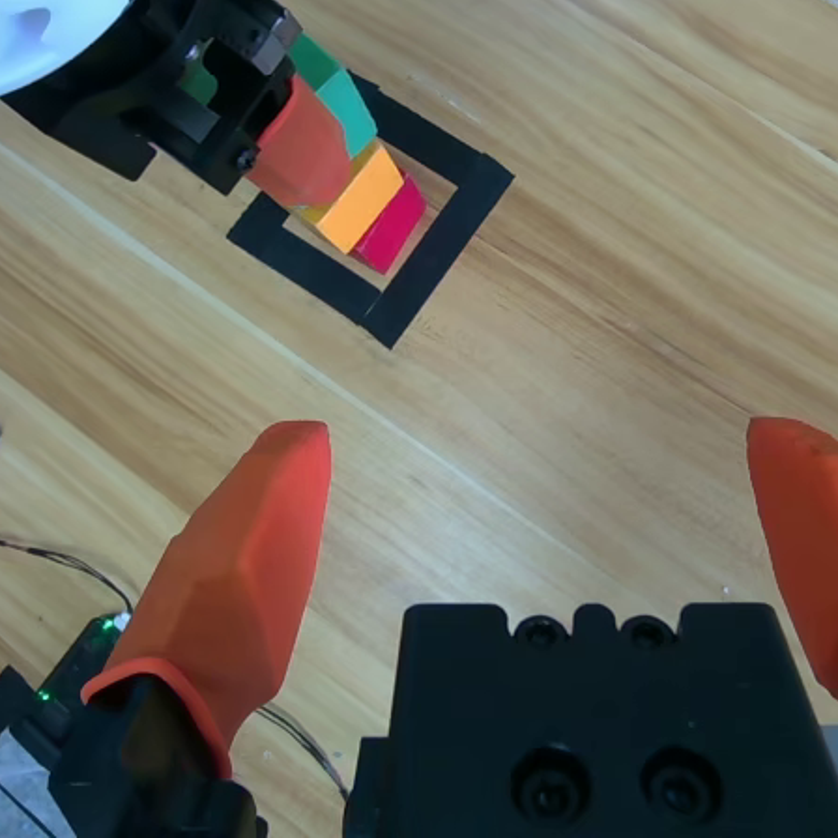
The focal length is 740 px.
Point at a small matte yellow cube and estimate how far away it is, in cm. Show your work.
Pixel: (350, 216)
Edge pixels: (322, 233), (394, 162)
Size in the image = sqrt((394 - 322)^2 + (233 - 162)^2) = 101 px
Actual size: about 4.1 cm
Depth = focal length * actual size / size in the image = 740 * 4.1 / 101 = 30.0 cm
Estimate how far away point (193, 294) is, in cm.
35.7
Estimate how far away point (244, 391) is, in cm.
35.0
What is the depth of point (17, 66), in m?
0.124
